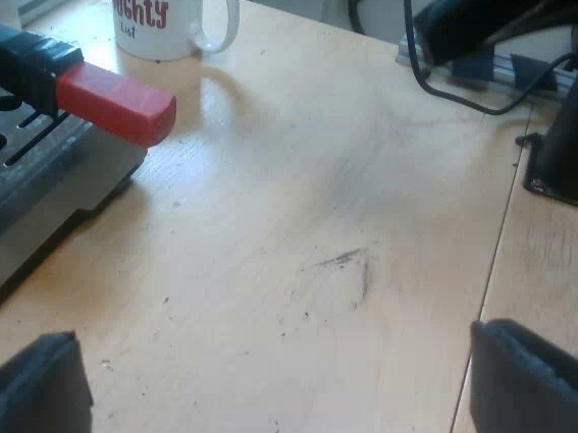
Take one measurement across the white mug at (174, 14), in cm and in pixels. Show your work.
Physical size ≈ 11.2 cm
Edge pixels: (114, 14), (239, 14)
Size in pixels = 239 - 114 = 125 px
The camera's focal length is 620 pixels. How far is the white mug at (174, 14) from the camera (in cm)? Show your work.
Depth = focal length · physical size / size in pixels = 620 · 11.2 / 125 = 55.6 cm
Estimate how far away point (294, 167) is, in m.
0.476
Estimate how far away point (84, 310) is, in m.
0.362
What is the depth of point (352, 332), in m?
0.370
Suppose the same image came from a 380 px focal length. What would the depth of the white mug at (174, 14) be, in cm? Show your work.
Depth = focal length · physical size / size in pixels = 380 · 11.2 / 125 = 34.0 cm
